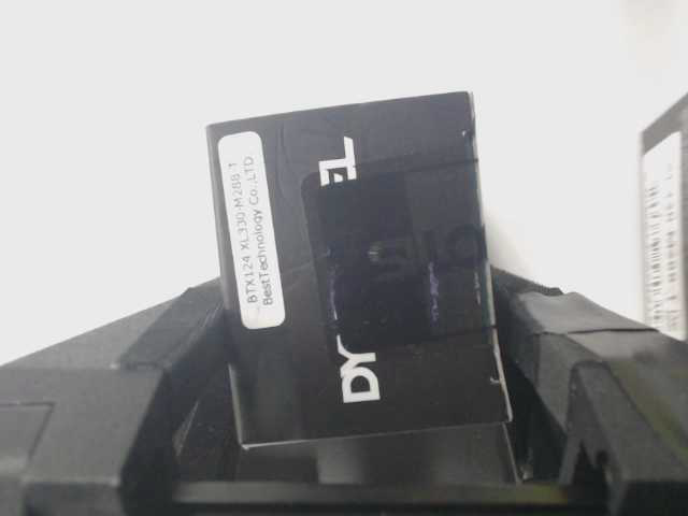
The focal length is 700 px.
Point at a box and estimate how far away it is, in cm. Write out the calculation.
Location: (355, 269)
Edge pixels: (337, 106), (375, 433)
Apparent size = √((375 − 337)² + (433 − 106)²) = 329 px
Actual size ≈ 5.8 cm
Depth = focal length × actual size ÷ apparent size = 700 × 5.8 ÷ 329 = 12.3 cm
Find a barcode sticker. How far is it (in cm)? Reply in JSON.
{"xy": [664, 300], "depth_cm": 16.2}
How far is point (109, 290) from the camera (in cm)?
20.0
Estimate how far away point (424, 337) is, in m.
0.122
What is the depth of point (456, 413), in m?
0.122
